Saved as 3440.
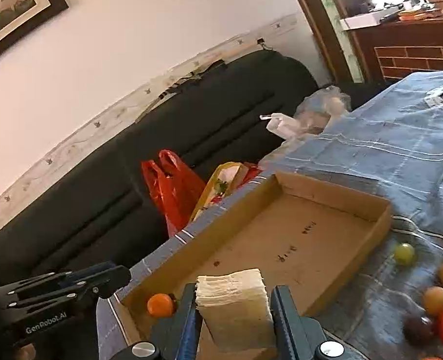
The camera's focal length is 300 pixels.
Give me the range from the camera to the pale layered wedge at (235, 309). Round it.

The pale layered wedge at (235, 309) sits about 4 inches away.

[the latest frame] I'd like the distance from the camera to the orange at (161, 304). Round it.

Depth: 13 inches.

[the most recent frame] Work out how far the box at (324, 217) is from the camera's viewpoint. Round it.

Roughly 14 inches from the viewpoint.

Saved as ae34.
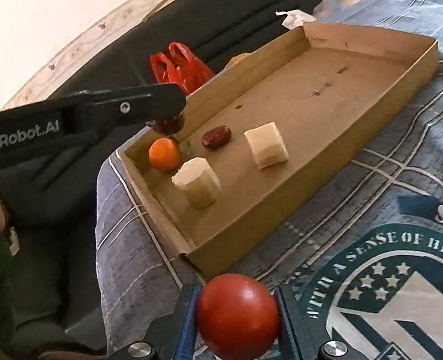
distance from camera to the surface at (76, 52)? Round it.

Roughly 47 inches from the viewpoint.

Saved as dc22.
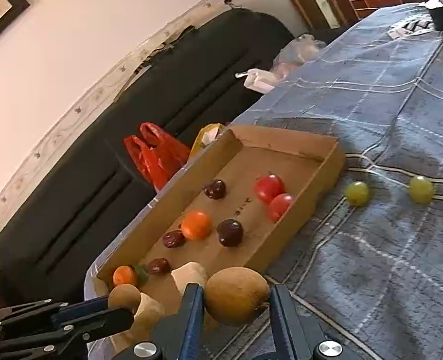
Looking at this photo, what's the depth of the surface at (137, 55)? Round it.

Approximately 55 inches.

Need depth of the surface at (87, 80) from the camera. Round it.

Its depth is about 52 inches.

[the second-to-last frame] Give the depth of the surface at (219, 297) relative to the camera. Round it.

Close to 4 inches.

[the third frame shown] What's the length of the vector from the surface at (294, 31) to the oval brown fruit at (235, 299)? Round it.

76 inches

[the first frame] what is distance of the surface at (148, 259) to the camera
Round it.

19 inches.

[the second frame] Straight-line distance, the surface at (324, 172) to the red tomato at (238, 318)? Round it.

I get 5 inches.

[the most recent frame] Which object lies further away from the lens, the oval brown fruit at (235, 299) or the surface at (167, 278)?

It would be the surface at (167, 278).

